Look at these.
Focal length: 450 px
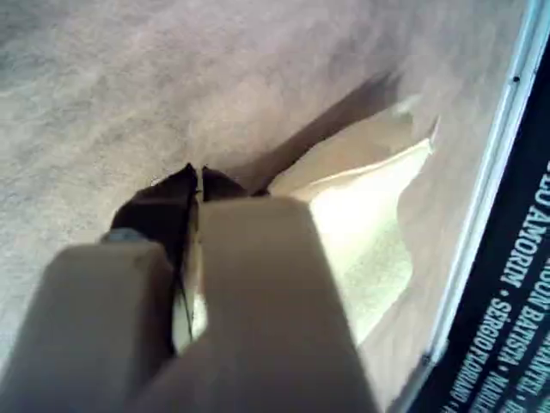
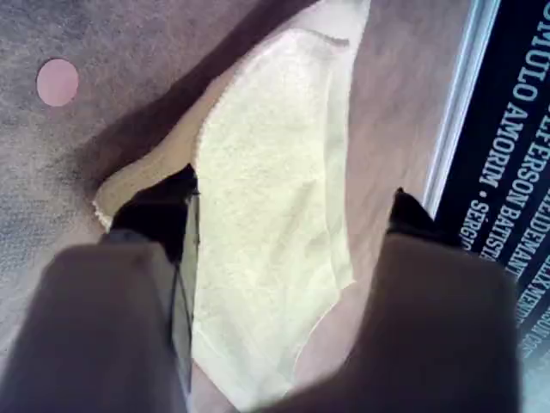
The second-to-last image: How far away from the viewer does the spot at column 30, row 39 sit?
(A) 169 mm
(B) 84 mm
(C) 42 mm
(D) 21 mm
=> B
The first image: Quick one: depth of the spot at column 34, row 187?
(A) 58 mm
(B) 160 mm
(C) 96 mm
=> C
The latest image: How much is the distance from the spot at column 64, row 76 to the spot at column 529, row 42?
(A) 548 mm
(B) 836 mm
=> A
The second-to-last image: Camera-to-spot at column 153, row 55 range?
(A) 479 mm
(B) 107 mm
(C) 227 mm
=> B
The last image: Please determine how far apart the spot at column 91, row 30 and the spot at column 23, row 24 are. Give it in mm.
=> 18 mm
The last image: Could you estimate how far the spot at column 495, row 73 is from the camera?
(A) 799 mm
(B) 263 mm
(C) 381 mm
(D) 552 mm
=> D
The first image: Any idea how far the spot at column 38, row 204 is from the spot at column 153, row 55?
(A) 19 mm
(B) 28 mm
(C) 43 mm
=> C
